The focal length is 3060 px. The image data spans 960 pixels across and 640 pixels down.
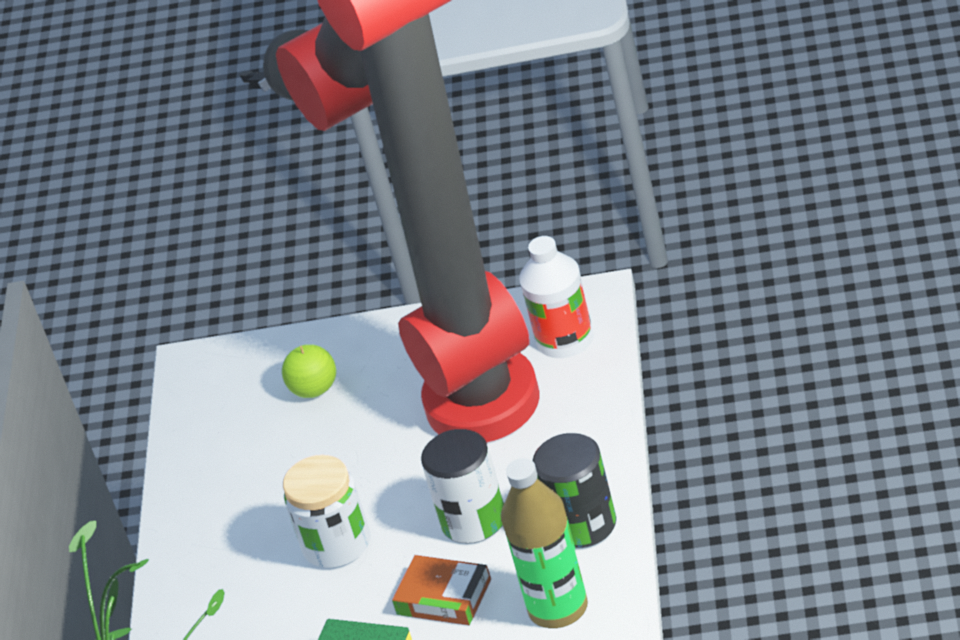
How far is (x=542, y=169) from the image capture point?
16.041 feet

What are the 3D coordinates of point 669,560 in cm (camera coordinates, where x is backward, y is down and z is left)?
(-421.1, 33.0, -26.0)

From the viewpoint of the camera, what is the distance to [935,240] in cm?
458.0

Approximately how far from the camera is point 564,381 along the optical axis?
11.448 feet

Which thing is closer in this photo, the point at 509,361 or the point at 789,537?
the point at 509,361

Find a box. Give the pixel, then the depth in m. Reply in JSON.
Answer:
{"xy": [441, 589], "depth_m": 3.254}

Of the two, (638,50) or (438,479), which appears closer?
(438,479)

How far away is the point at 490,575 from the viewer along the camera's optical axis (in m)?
3.280

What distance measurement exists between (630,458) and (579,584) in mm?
227

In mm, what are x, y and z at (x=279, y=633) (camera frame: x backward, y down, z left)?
(-3290, 336, 215)

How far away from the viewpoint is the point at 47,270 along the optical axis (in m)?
4.955

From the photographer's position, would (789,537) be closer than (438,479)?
No

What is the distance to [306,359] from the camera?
3.519 metres

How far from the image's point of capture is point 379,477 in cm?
343.5

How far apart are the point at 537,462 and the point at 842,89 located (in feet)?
5.897

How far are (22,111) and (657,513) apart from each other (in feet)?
5.181

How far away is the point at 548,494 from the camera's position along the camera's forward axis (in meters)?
3.123

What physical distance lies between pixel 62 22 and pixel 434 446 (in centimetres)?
237.6
